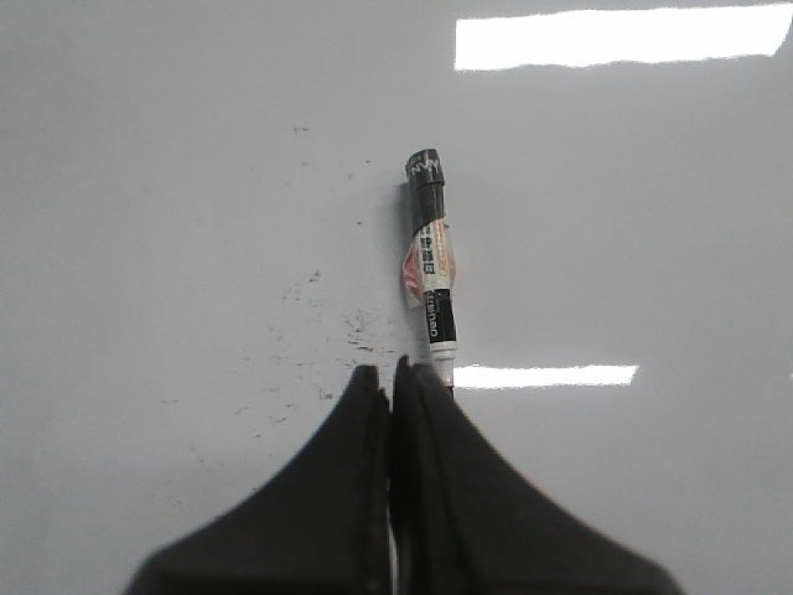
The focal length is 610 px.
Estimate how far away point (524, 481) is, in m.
0.078
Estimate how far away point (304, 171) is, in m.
0.363
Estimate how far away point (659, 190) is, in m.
0.361
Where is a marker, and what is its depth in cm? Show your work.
Pixel: (428, 269)
Edges: (429, 149), (429, 345)
Size in pixels = 345 - 149 = 196 px
Real size ≈ 10.7 cm
Distance from the camera = focal length · real size / size in pixels = 610 · 10.7 / 196 = 33.3 cm
